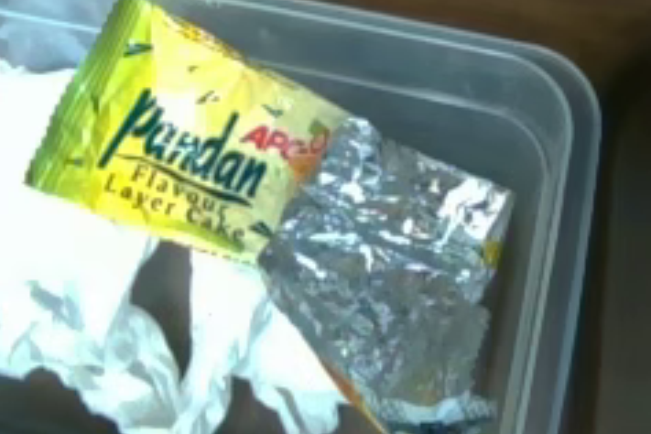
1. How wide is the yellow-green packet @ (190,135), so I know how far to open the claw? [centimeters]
6.5 cm
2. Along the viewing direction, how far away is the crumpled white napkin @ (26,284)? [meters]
0.255 m
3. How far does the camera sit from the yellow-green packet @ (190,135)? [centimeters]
24.1 cm
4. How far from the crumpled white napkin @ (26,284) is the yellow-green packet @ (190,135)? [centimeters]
6.8 cm
